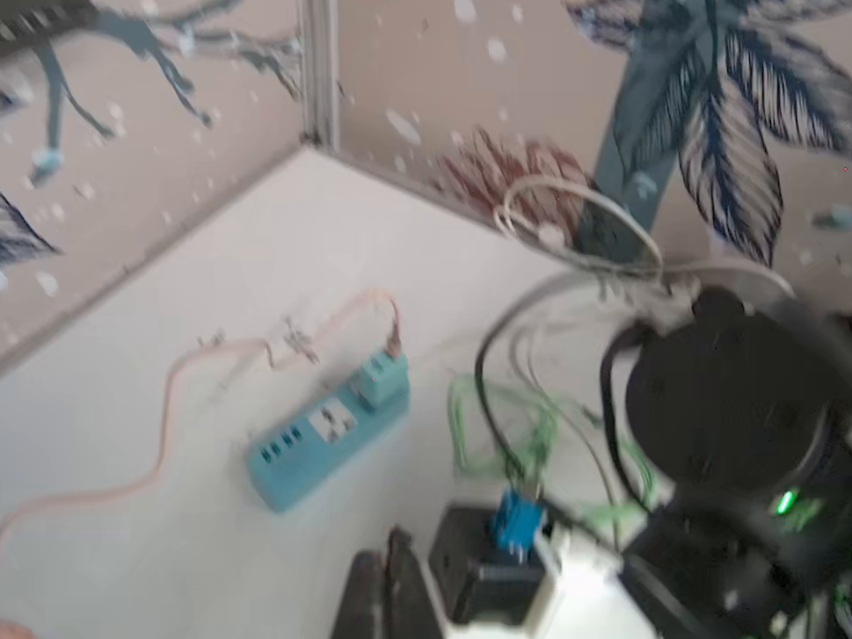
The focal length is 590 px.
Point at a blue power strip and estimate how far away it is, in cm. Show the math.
Pixel: (331, 447)
Edge pixels: (255, 489), (408, 375)
Apparent span = √((408 - 255)² + (489 - 375)²) = 191 px
Real span ≈ 15.8 cm
Depth = focal length × real span / apparent span = 590 × 15.8 / 191 = 48.8 cm
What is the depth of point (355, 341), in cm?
64.1
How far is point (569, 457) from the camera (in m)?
0.551
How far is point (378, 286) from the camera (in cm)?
70.0
